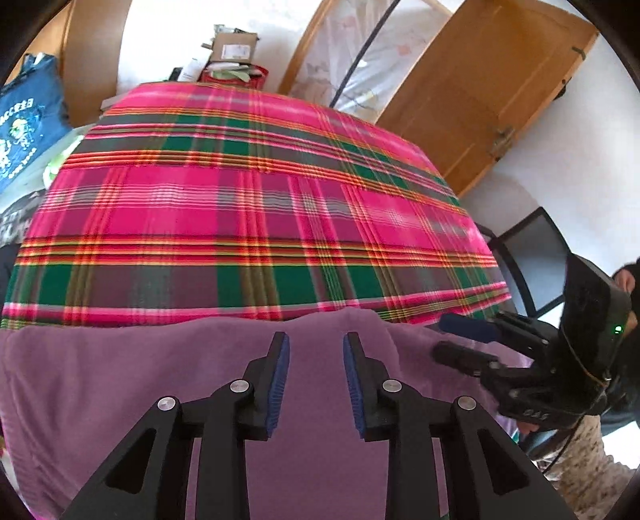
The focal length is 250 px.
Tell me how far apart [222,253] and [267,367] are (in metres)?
0.14

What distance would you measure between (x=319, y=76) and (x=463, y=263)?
157.1 cm

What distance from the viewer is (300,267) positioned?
0.23m

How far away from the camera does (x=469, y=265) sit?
1.230 ft

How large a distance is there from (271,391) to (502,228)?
4.469 feet

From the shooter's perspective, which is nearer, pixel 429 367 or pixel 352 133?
pixel 429 367

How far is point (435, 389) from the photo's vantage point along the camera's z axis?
18.4 cm

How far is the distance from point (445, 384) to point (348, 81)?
5.985ft

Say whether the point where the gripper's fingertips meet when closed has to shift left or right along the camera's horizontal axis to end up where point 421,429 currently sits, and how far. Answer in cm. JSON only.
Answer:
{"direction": "right", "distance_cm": 3.0}

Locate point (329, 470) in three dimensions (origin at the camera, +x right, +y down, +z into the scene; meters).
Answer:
(0.007, 0.131, 0.129)

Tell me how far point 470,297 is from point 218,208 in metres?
0.36

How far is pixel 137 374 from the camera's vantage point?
106 mm

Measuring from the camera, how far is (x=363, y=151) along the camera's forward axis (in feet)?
1.39

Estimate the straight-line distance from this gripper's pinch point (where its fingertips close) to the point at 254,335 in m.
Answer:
0.04

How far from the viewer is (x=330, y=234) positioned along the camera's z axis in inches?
10.32

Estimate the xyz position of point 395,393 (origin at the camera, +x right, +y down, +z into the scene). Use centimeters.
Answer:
(2.6, 4.0, 7.5)

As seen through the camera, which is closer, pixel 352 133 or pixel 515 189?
pixel 352 133

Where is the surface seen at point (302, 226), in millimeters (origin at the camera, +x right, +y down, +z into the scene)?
(-17, -51, 253)

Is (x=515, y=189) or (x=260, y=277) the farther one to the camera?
(x=515, y=189)

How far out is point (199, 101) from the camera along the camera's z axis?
1.024 feet

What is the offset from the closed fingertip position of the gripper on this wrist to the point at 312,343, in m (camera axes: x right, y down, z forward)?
(-0.004, 0.008, 0.022)

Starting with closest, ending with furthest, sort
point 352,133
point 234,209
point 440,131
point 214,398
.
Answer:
point 214,398 → point 234,209 → point 352,133 → point 440,131

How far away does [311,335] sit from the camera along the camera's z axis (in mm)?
154

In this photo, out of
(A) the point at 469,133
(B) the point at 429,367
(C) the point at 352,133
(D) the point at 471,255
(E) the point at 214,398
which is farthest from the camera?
(A) the point at 469,133

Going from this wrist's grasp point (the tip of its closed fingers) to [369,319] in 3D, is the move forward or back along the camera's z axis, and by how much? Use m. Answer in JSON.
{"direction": "forward", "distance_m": 0.033}

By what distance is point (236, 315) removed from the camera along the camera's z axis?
0.18 metres

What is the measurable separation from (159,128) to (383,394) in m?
0.38
